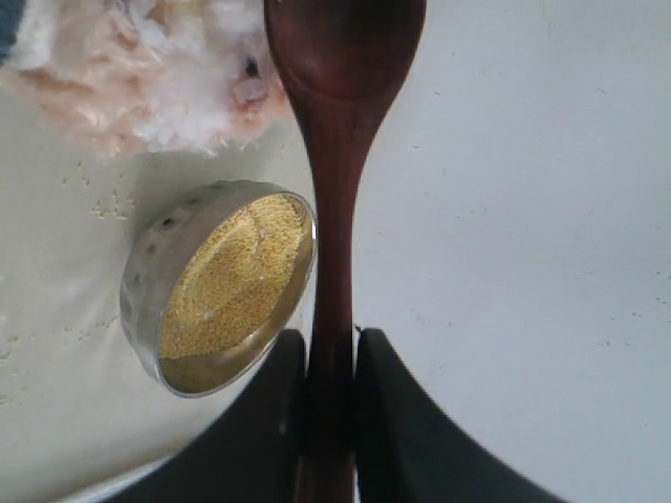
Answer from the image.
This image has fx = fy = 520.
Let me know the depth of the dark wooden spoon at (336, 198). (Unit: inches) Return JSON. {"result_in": 4.3}
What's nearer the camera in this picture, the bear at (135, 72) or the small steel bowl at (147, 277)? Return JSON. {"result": "bear"}
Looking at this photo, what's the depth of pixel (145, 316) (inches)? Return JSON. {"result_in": 10.5}
